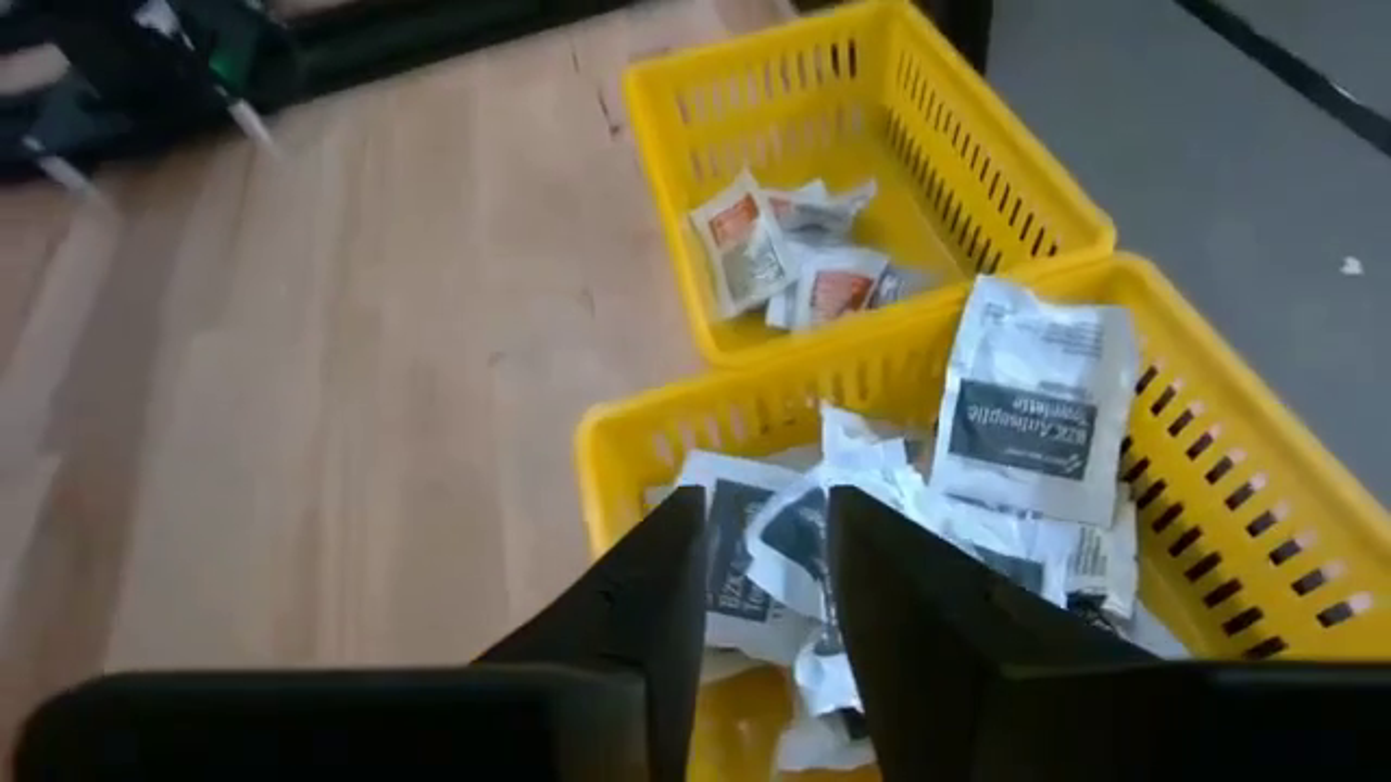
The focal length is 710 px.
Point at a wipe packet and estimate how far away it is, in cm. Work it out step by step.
Pixel: (1046, 357)
Edge pixels: (1018, 508), (1054, 304)
Span in the image = sqrt((1054 - 1018)^2 + (508 - 304)^2) = 207 px
Actual span: about 5.2 cm
Distance = focal length * actual span / span in the image = 710 * 5.2 / 207 = 17.8 cm
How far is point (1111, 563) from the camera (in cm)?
16.3
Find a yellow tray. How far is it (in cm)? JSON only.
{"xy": [1263, 524], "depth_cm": 15.5}
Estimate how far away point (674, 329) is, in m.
0.27
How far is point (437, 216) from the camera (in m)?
0.33
